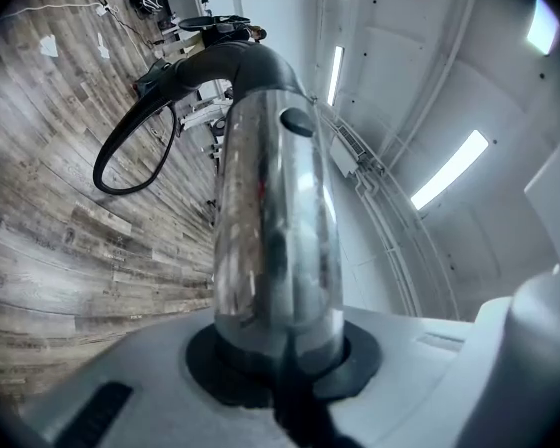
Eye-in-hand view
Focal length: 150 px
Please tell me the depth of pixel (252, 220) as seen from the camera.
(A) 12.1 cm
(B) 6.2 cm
(B)
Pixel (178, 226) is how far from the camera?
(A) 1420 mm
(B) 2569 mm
(A)
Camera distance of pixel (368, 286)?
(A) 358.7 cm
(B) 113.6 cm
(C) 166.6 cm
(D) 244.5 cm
(D)
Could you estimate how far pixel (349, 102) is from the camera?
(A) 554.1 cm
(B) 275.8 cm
(B)
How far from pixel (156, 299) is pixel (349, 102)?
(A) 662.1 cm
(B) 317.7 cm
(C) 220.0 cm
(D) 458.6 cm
(D)
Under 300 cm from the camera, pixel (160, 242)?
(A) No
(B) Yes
(B)
